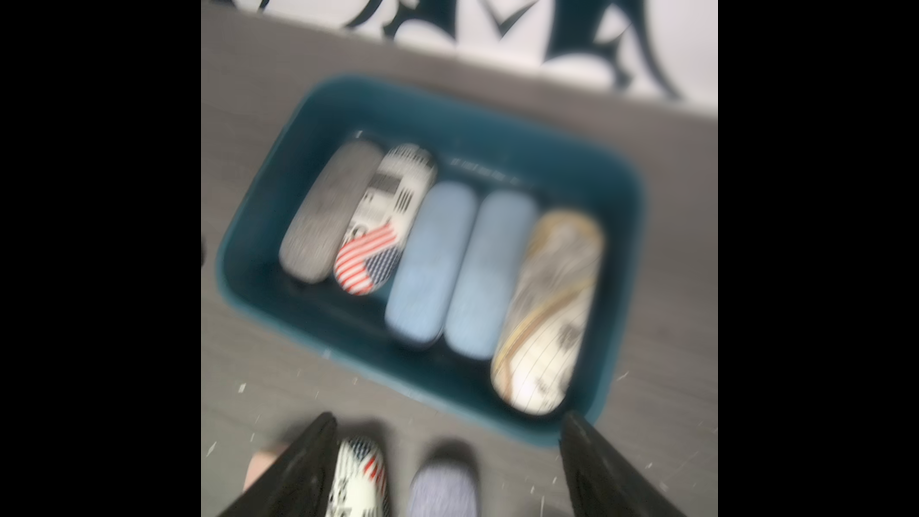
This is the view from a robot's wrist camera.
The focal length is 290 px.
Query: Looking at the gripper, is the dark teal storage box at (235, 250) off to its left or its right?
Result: left
